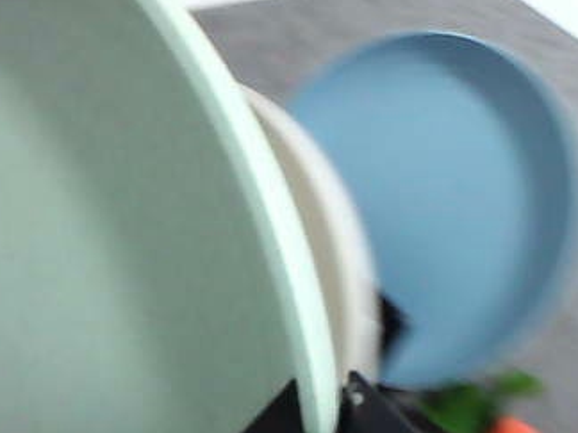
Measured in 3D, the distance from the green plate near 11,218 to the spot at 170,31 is 8.8cm.
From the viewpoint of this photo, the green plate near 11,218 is 17.8cm away.
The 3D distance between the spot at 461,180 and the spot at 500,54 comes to 7.2cm.
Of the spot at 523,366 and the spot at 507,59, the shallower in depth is the spot at 507,59.
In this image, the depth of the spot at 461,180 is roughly 45.4cm.
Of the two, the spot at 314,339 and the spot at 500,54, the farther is the spot at 500,54.
